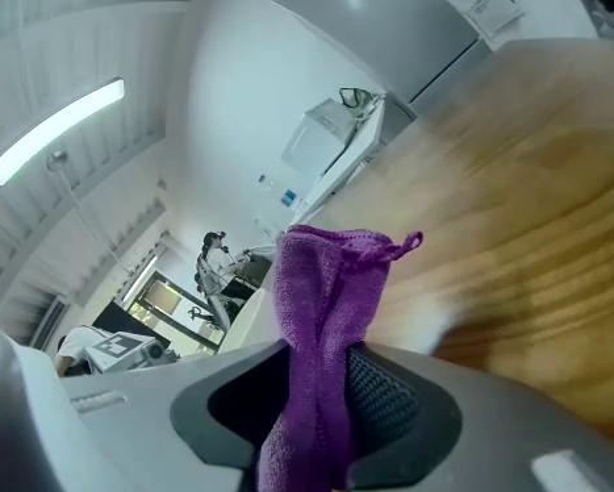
1. Check whether the distance from the camera to the cloth at x=316, y=337 is below 0.17 meters.
(A) Yes (B) No
A
2. Measured from the camera, is point x=214, y=196 farther than point x=437, y=282?
(A) Yes (B) No
A
3. From this vantage point, how far off is point x=397, y=325?
(A) 0.052 meters (B) 0.233 meters (C) 0.086 meters (D) 0.141 meters
D
4. Checking: how far is point x=154, y=150 from my camera right now?
(A) 1.123 meters (B) 2.485 meters (C) 1.671 meters (D) 3.697 meters
B
5. How far back from point x=375, y=175 is point x=288, y=199 along the optical axis?
(A) 0.405 meters (B) 0.654 meters (C) 1.055 meters
A
